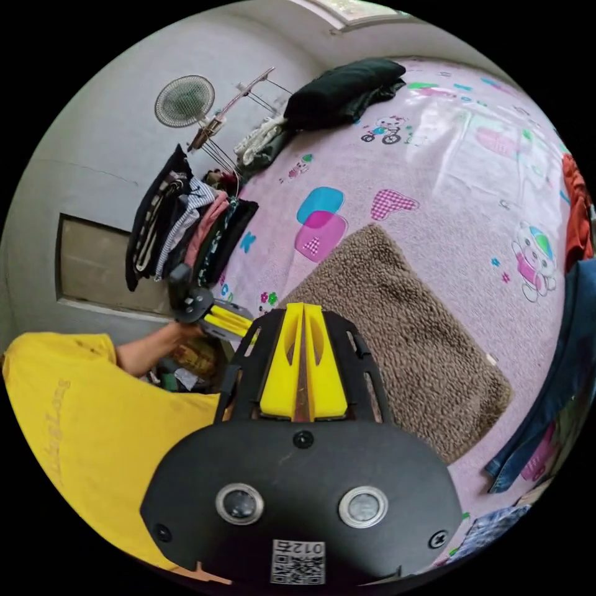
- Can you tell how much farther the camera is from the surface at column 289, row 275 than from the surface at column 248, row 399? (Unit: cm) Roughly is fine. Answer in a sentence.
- The surface at column 289, row 275 is 39 cm farther back.
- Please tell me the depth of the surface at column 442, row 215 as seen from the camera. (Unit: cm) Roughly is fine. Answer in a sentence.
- I'd estimate 23 cm.
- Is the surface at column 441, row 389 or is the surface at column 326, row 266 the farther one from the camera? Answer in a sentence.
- That's the surface at column 326, row 266.
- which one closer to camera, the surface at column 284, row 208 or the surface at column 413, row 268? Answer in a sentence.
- The surface at column 413, row 268 is in front.
